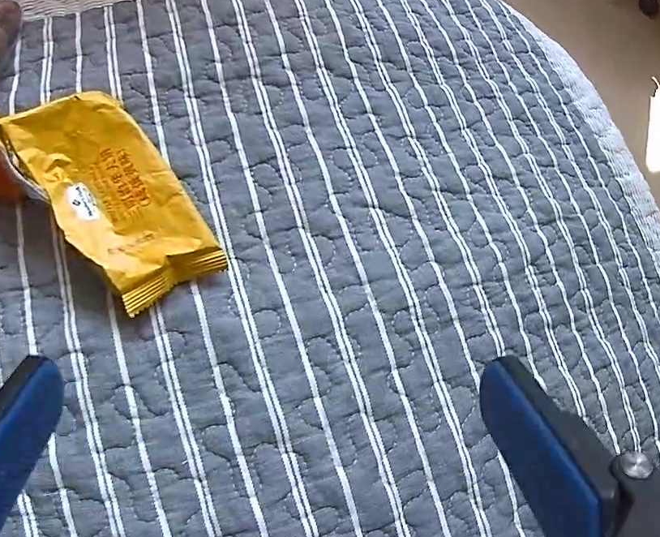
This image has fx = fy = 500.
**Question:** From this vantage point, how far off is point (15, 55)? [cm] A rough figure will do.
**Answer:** 25

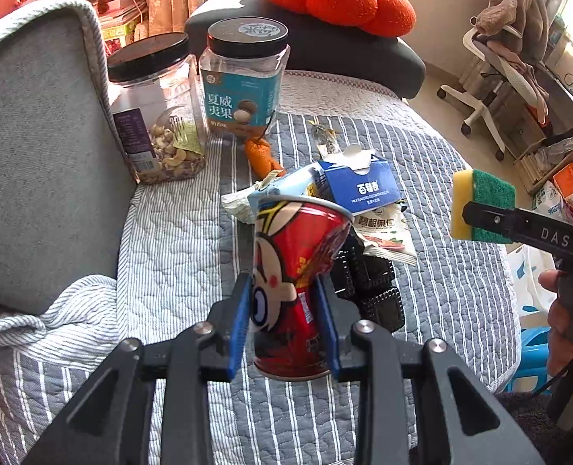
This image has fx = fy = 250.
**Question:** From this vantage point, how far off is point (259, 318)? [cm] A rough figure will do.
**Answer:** 10

